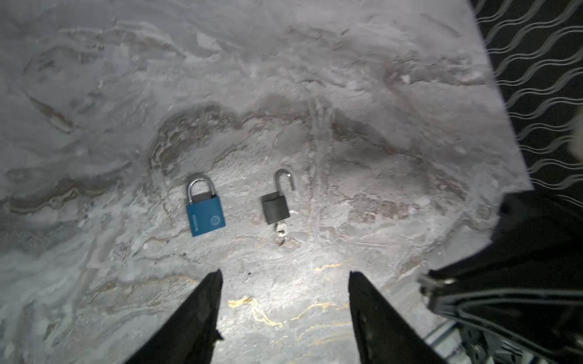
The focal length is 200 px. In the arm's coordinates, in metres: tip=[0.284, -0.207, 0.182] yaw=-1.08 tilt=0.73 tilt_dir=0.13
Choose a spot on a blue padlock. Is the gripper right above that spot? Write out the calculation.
Blue padlock: at (205, 211)
Spot straight below the gripper: (242, 243)
Offset right in the picture: about -0.044 m
Offset up in the picture: about 0.036 m
Picture right, in the arm's axes = (cos(yaw), sin(yaw)) = (cos(-1.08), sin(-1.08)) = (0.471, -0.882)
Picture up, in the arm's axes = (-sin(yaw), cos(yaw)) = (0.882, 0.471)
Move = offset right * picture right + offset up * picture up = -0.044 * (0.471, -0.882) + 0.036 * (0.882, 0.471) = (0.011, 0.056) m
Goal = tip + move = (0.284, -0.207) + (0.011, 0.056) = (0.295, -0.151) m
Distance to move = sqrt(0.011^2 + 0.056^2) = 0.057 m
Lined up (within 0.02 m)? 0.057 >= 0.02, so no
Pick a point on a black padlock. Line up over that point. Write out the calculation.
Black padlock: at (274, 202)
Spot straight below the gripper: (242, 243)
Offset right in the picture: about 0.038 m
Offset up in the picture: about 0.047 m
Picture right, in the arm's axes = (cos(yaw), sin(yaw)) = (cos(-1.08), sin(-1.08)) = (0.471, -0.882)
Picture up, in the arm's axes = (-sin(yaw), cos(yaw)) = (0.882, 0.471)
Move = offset right * picture right + offset up * picture up = 0.038 * (0.471, -0.882) + 0.047 * (0.882, 0.471) = (0.059, -0.011) m
Goal = tip + move = (0.284, -0.207) + (0.059, -0.011) = (0.343, -0.218) m
Distance to move = sqrt(0.059^2 + (-0.011)^2) = 0.060 m
Lined up to begin with (within 0.02 m)? 0.060 >= 0.02, so no
